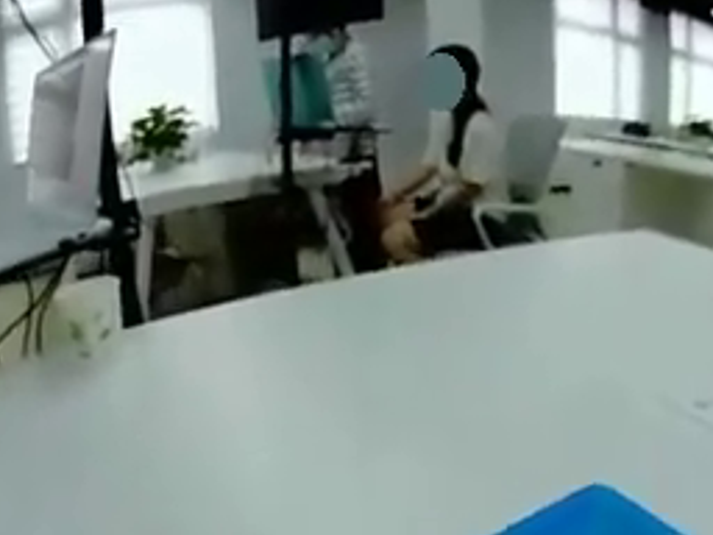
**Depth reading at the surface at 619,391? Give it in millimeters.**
It's roughly 456 millimetres from the lens.

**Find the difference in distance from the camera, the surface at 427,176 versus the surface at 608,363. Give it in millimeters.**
It's 1806 millimetres deeper.

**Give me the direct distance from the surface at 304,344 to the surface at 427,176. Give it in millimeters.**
It comes to 1822 millimetres.

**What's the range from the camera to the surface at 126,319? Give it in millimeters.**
I'd say 855 millimetres.

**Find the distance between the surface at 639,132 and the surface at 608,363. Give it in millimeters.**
It comes to 6038 millimetres.

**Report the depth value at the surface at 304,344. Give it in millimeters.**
577 millimetres or so.

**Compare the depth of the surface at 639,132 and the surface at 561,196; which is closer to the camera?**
The nearer one is the surface at 561,196.

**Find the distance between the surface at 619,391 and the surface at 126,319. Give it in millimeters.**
Straight line: 702 millimetres.

